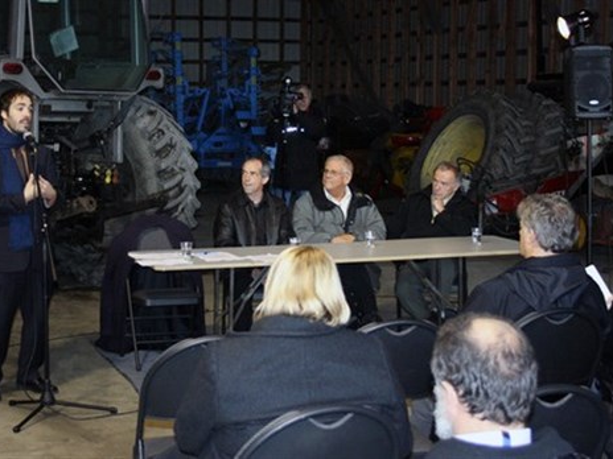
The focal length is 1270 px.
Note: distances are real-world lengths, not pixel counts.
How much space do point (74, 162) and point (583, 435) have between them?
231 inches

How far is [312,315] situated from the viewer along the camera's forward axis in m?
3.14

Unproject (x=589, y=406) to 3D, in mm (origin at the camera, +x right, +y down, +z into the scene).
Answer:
(702, 440, 3165)

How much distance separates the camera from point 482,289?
4.42m

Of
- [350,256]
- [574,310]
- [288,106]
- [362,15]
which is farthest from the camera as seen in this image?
[362,15]

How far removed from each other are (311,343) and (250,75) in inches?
527

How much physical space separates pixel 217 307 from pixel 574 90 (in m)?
2.63

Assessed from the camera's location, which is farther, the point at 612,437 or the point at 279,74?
the point at 279,74

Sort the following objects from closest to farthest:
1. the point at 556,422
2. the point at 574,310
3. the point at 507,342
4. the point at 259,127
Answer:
the point at 507,342, the point at 556,422, the point at 574,310, the point at 259,127

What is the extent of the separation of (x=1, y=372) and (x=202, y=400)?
316 centimetres

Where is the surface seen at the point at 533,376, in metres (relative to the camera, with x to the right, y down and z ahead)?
(0.43, 0.28, 2.43)

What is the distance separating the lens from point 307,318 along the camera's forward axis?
3135 millimetres

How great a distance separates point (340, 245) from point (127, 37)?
3.31 m

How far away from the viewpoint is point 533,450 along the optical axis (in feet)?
7.78

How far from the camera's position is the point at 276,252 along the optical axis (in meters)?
6.06

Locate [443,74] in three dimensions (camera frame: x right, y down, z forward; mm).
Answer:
(1826, -2073, 17040)

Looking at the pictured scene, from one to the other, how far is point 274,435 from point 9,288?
3243 millimetres

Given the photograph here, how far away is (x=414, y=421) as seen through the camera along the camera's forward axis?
4317 millimetres

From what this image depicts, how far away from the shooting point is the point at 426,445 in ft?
12.2

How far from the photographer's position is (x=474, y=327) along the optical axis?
8.08 feet

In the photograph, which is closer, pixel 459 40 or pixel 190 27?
pixel 459 40

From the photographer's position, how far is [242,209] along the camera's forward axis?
6836 millimetres

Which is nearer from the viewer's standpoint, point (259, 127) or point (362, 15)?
point (259, 127)
